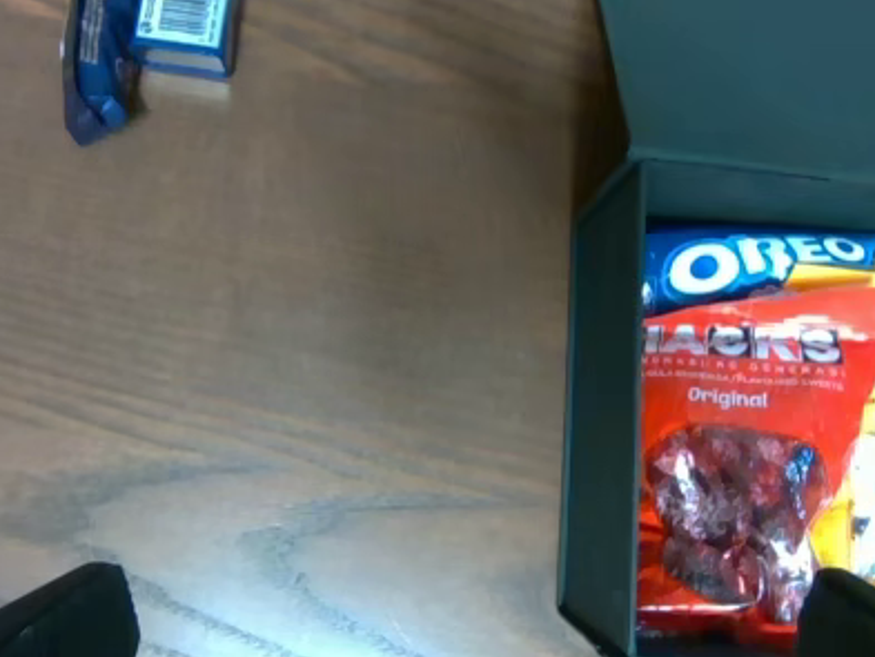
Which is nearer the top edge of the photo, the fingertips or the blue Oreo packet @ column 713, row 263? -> The blue Oreo packet @ column 713, row 263.
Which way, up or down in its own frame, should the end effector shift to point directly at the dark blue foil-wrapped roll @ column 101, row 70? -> Up.
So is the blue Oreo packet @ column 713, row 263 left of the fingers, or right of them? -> Right.
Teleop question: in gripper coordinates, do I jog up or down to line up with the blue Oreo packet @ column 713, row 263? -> Down.
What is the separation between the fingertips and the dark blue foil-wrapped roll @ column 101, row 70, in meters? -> Approximately 0.292 m.
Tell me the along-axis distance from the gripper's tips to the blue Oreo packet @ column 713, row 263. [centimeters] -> Approximately 21.7 cm.
